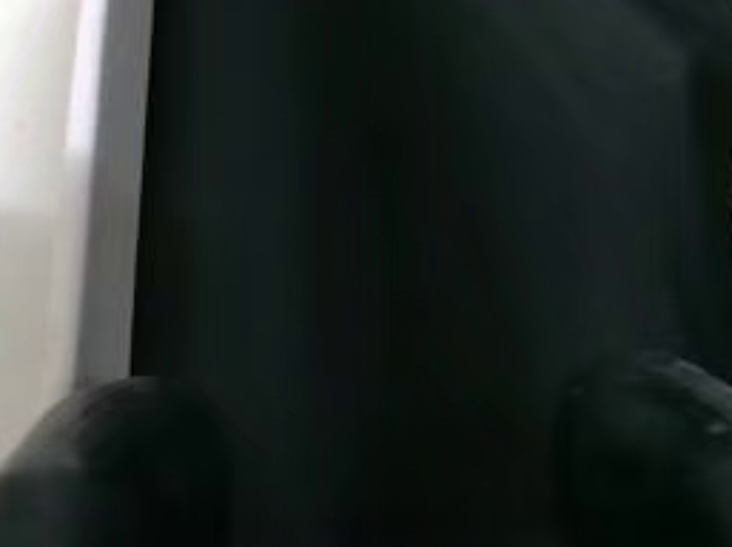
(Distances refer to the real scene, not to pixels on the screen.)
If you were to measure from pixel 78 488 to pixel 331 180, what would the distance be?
0.276 feet

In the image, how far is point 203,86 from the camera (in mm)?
159

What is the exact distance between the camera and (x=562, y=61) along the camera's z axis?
16.1cm

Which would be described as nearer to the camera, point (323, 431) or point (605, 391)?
point (605, 391)

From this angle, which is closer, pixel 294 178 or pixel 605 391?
pixel 605 391

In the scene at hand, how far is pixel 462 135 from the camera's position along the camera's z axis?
0.508 ft

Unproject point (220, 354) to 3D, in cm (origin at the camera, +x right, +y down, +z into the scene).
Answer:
(-1.8, 1.0, 14.0)

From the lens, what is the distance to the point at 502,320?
0.143 m

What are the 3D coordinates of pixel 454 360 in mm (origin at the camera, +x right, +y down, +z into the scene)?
(10, 10, 140)

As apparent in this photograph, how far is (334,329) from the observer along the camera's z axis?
0.464 ft

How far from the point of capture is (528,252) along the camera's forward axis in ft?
0.485

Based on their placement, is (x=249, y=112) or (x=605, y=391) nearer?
(x=605, y=391)

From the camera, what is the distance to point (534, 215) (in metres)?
0.150

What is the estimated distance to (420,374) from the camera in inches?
5.48

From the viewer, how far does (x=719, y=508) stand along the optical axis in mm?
72

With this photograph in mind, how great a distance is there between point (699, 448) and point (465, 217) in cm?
7.4

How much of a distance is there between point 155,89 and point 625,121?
63 mm

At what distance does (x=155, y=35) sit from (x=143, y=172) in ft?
0.073

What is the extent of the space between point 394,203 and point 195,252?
26mm

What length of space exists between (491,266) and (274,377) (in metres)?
0.031

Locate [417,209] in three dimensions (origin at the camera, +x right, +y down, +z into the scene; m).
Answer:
(0.006, -0.008, 0.149)
